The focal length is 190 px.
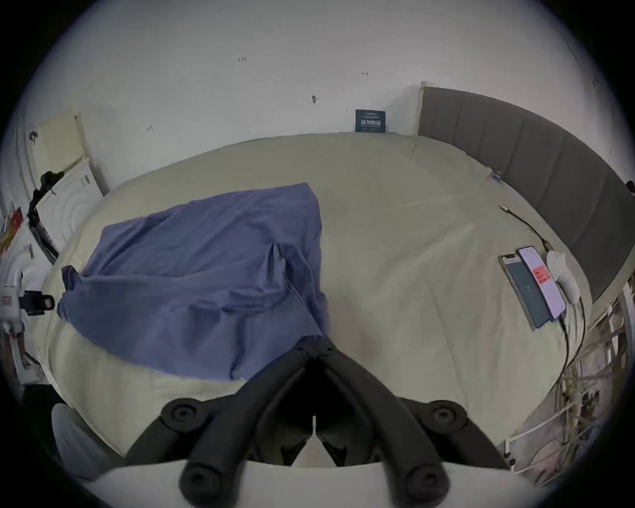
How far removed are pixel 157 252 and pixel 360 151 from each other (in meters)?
0.592

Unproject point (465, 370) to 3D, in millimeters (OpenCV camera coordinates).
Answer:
(159, 125, 136)

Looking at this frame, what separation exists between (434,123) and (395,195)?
74.5cm

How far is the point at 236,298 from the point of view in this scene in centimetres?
18.1

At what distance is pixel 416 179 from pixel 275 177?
1.103 feet

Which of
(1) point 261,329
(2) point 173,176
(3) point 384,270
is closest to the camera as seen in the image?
(1) point 261,329

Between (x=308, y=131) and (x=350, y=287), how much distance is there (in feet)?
3.180

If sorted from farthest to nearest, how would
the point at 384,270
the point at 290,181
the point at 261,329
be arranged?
the point at 290,181 > the point at 384,270 > the point at 261,329

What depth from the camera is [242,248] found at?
230 millimetres

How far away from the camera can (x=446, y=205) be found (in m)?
0.318

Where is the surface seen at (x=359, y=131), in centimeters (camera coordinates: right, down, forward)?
(23.3, -68.4, 90.3)

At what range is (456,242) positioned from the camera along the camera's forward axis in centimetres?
25.4

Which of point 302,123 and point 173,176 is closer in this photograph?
point 173,176

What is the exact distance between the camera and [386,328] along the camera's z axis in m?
0.180

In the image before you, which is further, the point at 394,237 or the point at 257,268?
the point at 394,237

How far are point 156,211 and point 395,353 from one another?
0.590 meters

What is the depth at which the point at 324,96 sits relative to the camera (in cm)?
75.3

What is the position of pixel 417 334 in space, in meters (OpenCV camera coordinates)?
(0.107, 0.086, 0.172)

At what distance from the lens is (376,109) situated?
81.1cm

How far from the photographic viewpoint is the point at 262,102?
0.736 m

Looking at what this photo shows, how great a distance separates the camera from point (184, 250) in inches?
9.50

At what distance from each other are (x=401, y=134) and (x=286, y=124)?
0.672 m

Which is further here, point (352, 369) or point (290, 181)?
point (290, 181)
